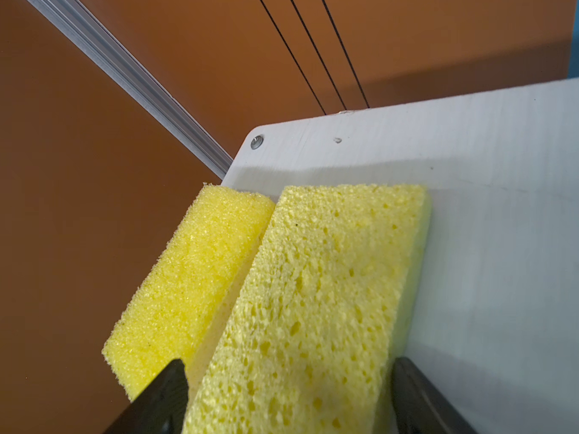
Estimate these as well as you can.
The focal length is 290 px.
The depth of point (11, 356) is 47 cm.
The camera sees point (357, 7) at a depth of 30 cm.
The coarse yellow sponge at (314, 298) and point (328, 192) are 5 cm apart.
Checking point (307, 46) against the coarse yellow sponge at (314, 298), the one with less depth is the coarse yellow sponge at (314, 298).
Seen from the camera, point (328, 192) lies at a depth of 14 cm.
